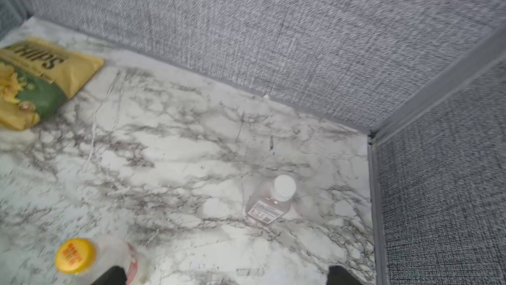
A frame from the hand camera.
Operator: With the gripper opened to 5 centimeters, will the white cap fit between the fingers?
(1) No
(2) Yes
Robot: (2) Yes
Operator: Measure the white cap located at x=284, y=185 to the squarish pink-tinted bottle located at x=269, y=205, straight line.
(1) 7.9 centimeters
(2) 4.8 centimeters
(3) 12.9 centimeters
Robot: (2) 4.8 centimeters
Operator: What's the camera depth reading for the white cap?
(1) 17.0 centimeters
(2) 3.8 centimeters
(3) 35.9 centimeters
(4) 8.1 centimeters
Robot: (3) 35.9 centimeters
